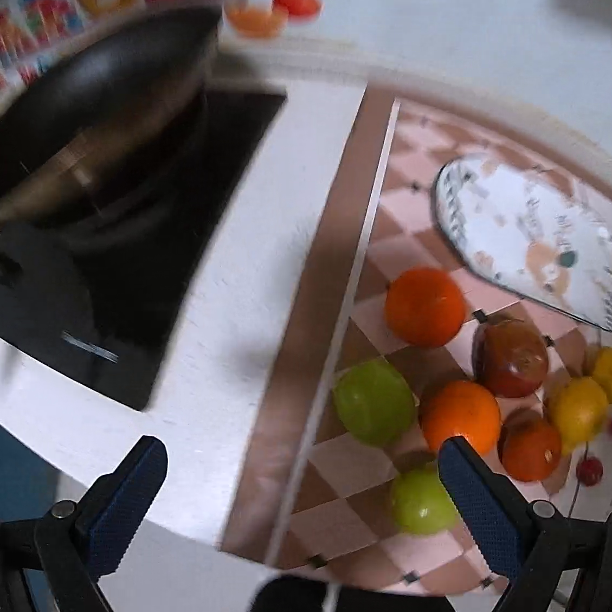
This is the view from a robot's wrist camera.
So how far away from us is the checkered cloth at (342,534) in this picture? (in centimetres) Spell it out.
Twenty-three centimetres.

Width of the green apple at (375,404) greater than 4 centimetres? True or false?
True.

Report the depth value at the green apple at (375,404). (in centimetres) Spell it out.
Twenty-two centimetres.

